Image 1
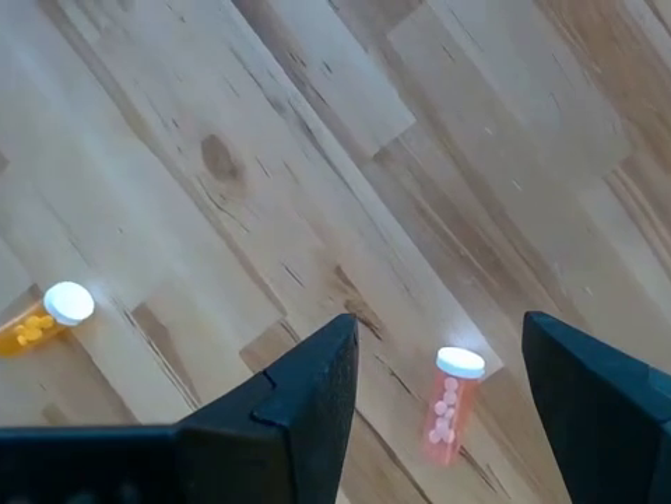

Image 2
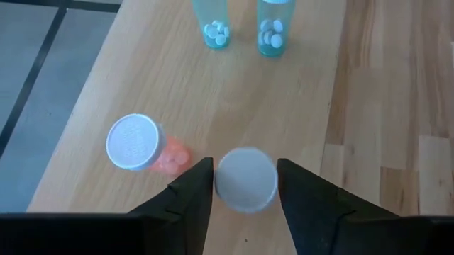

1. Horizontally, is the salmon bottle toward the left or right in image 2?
Left
